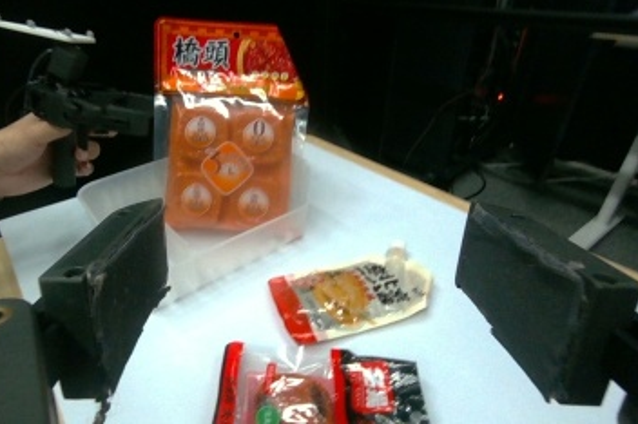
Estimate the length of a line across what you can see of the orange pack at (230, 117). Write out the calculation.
Actual size ~ 24.0 cm
Edge pixels: (228, 229), (232, 24)
Size in the image = sqrt((232 - 228)**2 + (229 - 24)**2) = 205 px
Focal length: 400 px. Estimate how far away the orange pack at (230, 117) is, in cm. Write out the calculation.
Depth = focal length * actual size / size in the image = 400 * 24.0 / 205 = 46.8 cm
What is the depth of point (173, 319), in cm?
38.3
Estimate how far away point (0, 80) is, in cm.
104.8
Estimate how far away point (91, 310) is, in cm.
6.5
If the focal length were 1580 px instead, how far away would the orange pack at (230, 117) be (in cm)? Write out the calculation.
Depth = focal length * actual size / size in the image = 1580 * 24.0 / 205 = 185.0 cm
